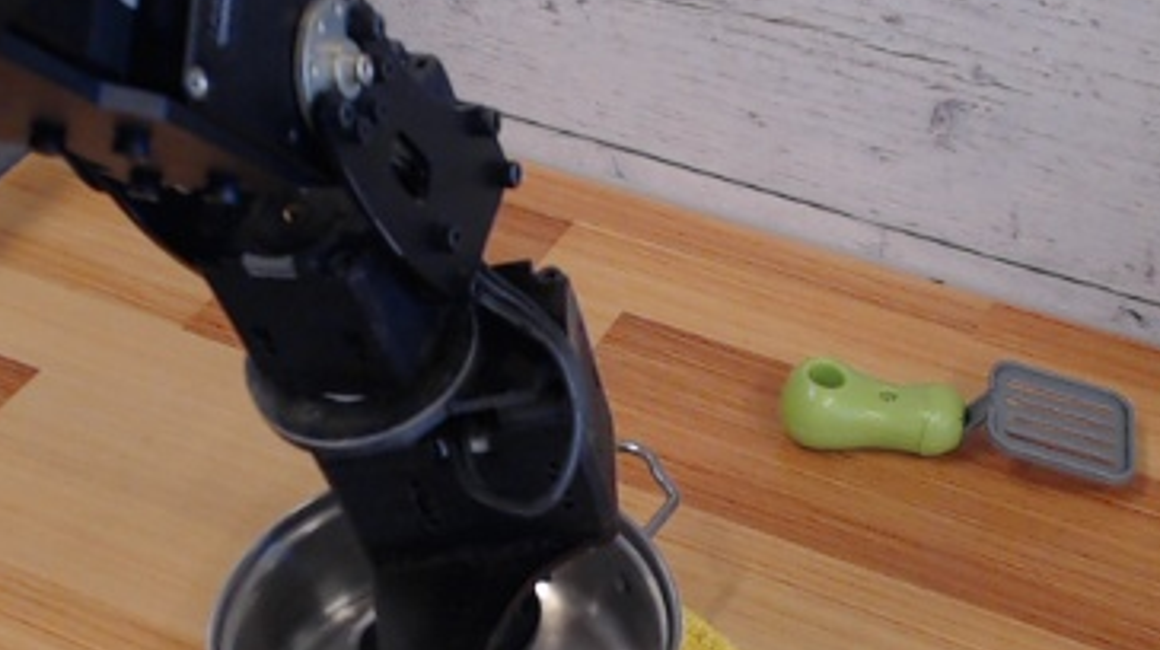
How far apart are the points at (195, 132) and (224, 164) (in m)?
0.014
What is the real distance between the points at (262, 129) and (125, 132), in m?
0.020
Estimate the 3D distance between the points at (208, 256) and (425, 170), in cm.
3.5
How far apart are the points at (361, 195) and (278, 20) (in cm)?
3.0
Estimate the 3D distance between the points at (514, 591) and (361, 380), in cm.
5.3
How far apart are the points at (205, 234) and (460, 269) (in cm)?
4.0
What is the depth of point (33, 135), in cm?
24.3
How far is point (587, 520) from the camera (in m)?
0.345
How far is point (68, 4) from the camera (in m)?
0.217
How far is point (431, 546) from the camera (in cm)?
35.1
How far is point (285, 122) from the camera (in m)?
0.255
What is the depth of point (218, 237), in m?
0.296
